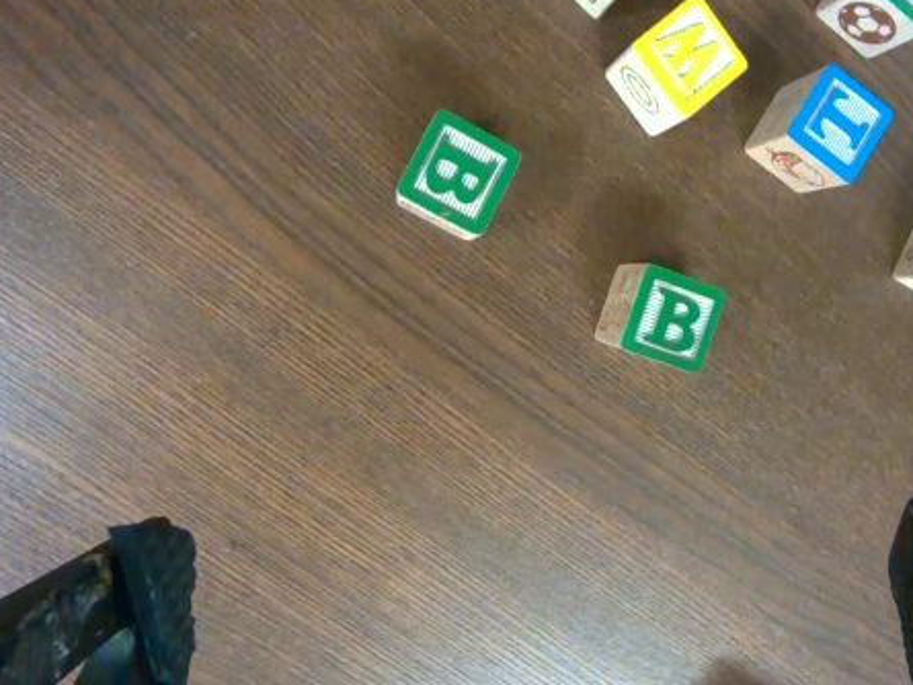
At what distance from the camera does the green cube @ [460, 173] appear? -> 207 mm.
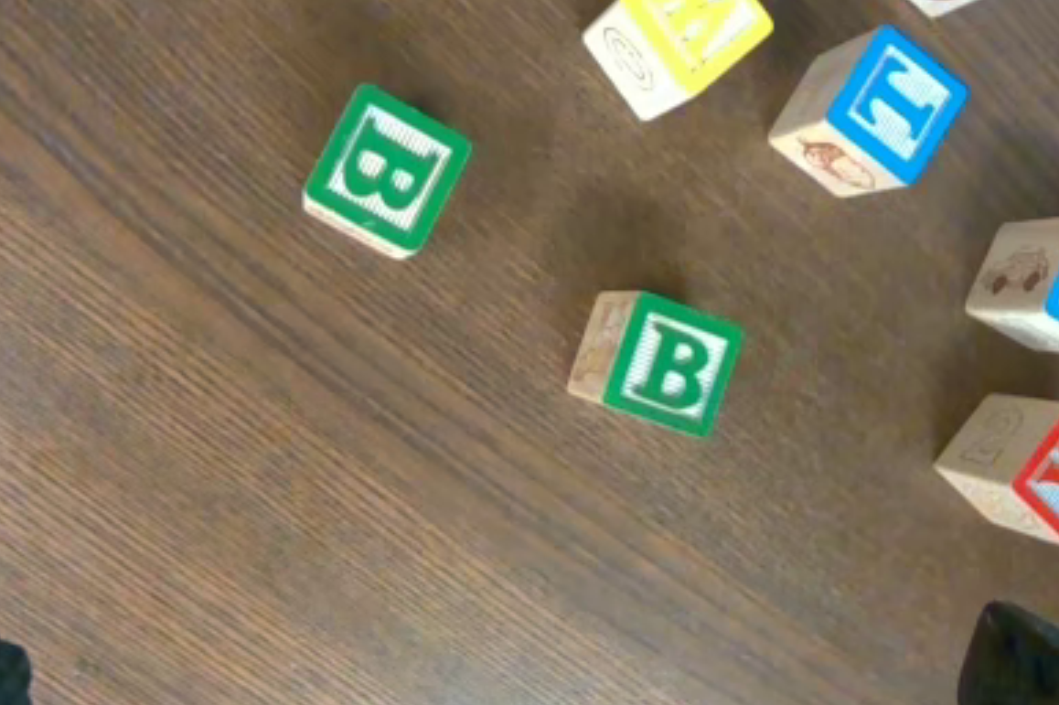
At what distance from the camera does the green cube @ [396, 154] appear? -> 207 mm.
